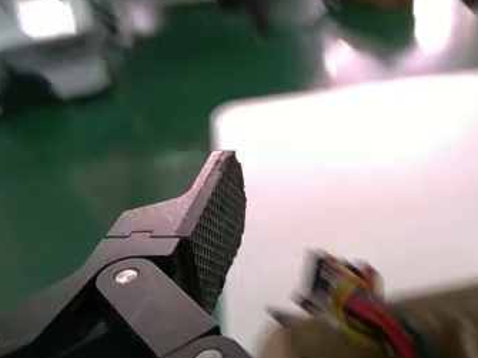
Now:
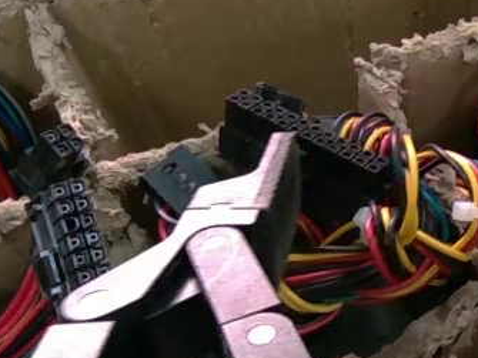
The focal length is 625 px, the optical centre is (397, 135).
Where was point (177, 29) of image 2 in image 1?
out of view
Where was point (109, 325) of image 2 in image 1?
on the gripper
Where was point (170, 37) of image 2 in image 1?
out of view
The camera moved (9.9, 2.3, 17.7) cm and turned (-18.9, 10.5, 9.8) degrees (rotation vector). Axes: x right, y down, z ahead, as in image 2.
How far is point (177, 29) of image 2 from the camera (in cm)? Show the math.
In image 1: out of view, so can't triangulate
Estimated depth: about 24.3 cm
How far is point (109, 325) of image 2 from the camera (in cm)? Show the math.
In image 1: it moves with the camera, so can't triangulate
Estimated depth: about 9.0 cm
